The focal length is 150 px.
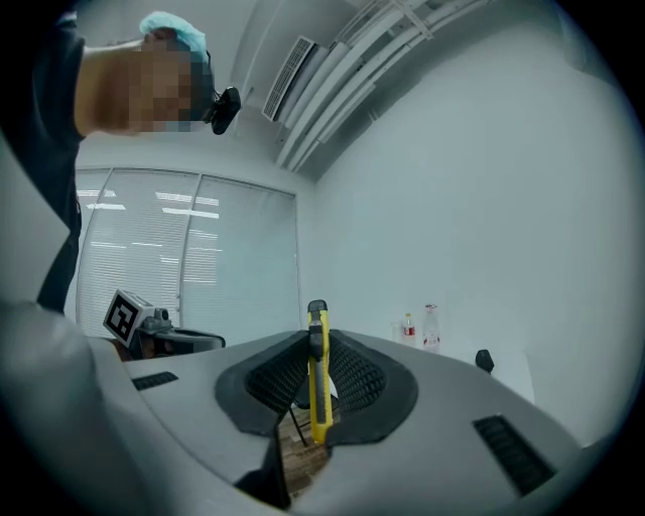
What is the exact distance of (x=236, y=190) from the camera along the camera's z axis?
4.855 ft

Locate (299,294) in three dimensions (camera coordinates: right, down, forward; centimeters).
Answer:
(-24.3, 42.0, 158.8)

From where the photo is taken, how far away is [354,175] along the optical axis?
1406 mm

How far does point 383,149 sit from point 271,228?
52.77 inches

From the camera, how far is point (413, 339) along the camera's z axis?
2.542 feet

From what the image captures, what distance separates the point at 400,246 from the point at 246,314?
1414 mm

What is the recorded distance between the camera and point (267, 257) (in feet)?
4.972

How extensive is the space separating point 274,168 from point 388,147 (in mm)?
1415

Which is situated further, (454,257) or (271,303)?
(271,303)

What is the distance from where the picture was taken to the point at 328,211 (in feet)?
5.696

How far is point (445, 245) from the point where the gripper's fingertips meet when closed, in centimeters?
92.5

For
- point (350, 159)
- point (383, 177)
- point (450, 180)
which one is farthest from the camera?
point (350, 159)

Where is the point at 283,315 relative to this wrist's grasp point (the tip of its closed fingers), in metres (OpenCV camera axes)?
(-0.387, 0.560, 1.353)

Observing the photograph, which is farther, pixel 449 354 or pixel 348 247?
pixel 348 247

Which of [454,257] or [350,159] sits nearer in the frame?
[454,257]

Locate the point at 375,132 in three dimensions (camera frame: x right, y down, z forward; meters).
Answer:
(0.504, -1.175, 1.179)

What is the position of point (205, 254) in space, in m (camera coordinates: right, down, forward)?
(-1.083, -0.010, 1.204)

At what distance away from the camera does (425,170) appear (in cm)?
81.1

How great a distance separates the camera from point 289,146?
1553mm

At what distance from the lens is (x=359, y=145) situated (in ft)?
4.474

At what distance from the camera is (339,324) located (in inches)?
54.88

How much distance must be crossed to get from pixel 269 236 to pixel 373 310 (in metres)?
1.242

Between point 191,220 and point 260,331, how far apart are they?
1.259 m

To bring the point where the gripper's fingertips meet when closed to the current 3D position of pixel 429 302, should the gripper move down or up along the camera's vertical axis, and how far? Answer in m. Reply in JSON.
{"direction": "down", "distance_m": 0.221}

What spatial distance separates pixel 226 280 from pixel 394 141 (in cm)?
189.6

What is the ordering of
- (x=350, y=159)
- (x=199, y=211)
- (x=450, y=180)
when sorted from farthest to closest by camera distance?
1. (x=350, y=159)
2. (x=199, y=211)
3. (x=450, y=180)

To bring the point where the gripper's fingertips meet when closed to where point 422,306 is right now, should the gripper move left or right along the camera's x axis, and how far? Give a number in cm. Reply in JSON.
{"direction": "right", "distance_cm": 60.3}
